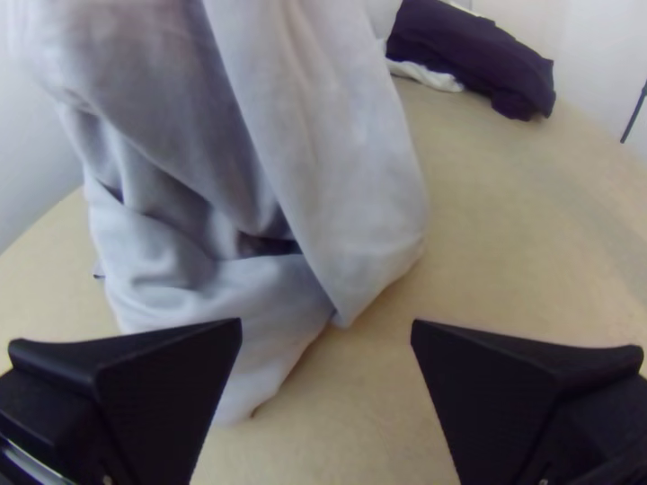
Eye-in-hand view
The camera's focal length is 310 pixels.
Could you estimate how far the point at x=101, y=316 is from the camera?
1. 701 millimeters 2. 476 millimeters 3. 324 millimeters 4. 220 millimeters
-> 4
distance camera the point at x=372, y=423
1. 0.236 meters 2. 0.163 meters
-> 2
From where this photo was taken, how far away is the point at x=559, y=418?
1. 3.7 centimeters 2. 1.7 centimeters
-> 1
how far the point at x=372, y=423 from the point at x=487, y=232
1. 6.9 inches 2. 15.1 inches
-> 1
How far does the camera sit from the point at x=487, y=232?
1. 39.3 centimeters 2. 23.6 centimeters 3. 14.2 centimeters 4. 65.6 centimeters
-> 2
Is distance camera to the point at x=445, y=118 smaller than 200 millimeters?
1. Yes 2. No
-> 2
